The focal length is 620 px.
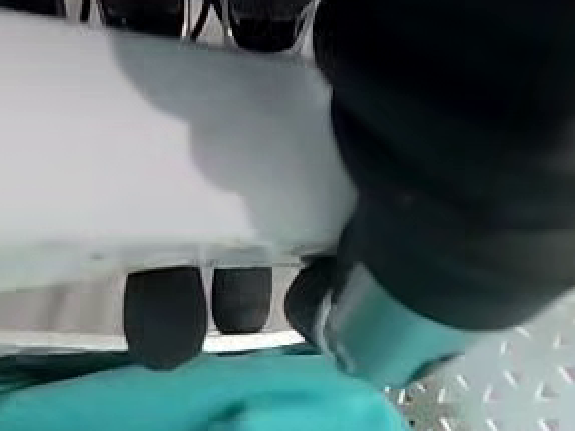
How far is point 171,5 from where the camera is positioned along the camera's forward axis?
3.60 inches

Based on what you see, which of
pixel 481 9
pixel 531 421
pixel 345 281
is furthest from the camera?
pixel 531 421

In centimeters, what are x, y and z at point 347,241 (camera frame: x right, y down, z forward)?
(0.9, 0.4, 9.3)

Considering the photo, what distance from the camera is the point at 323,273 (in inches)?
4.30

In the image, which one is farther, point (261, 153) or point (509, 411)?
point (509, 411)

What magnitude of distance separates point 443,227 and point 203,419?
113mm

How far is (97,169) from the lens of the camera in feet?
0.236

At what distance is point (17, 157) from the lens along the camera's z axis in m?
0.067

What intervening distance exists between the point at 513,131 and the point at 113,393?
0.426 feet

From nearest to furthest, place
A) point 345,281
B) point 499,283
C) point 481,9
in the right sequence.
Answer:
1. point 481,9
2. point 499,283
3. point 345,281

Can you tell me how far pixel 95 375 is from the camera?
15.8 centimetres

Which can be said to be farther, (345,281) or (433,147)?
(345,281)

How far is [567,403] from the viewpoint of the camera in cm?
21.2

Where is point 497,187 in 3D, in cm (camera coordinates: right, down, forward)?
(2.1, -0.3, 6.5)

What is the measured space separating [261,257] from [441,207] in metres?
0.038

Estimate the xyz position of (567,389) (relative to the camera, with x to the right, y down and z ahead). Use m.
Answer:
(0.089, 0.056, 0.212)

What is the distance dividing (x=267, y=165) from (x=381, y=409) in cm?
13.8

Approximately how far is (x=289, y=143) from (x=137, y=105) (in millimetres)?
21

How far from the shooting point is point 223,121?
0.260ft

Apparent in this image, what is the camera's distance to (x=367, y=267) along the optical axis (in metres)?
0.090

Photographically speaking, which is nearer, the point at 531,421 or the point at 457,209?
the point at 457,209

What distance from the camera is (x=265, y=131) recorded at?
8.2 centimetres
